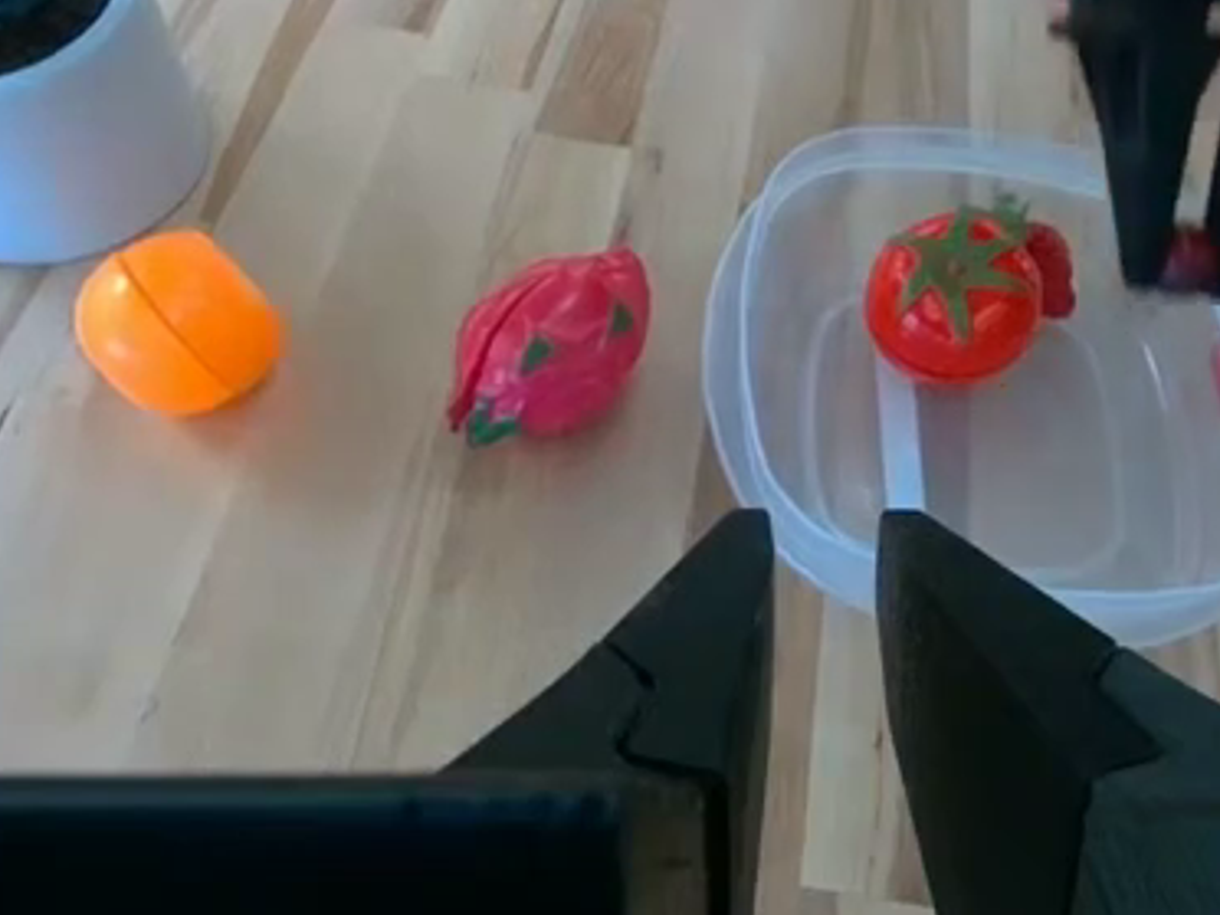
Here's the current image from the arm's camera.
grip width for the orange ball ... 0.052 meters
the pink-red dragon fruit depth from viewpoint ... 0.301 meters
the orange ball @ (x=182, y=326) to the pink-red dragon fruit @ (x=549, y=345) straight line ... 0.100 meters
